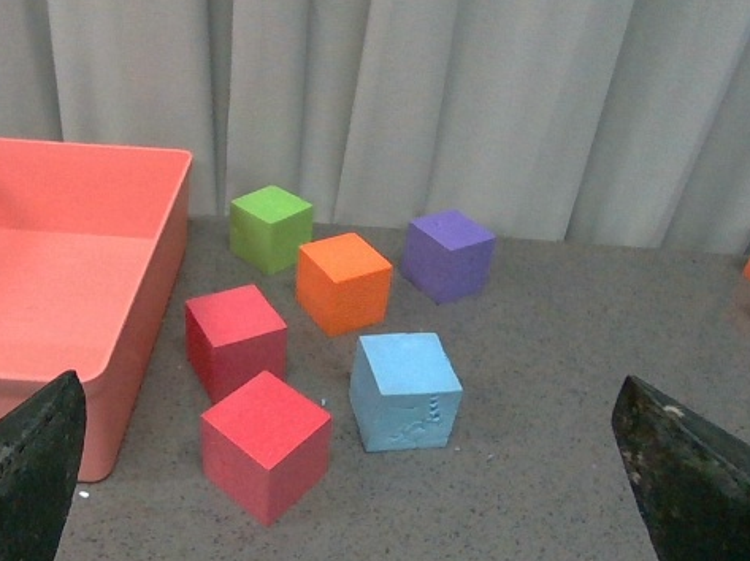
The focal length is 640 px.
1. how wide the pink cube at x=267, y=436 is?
Just about 3.1 inches.
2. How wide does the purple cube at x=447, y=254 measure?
Approximately 3.2 inches.
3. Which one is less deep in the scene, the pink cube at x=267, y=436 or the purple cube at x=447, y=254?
That would be the pink cube.
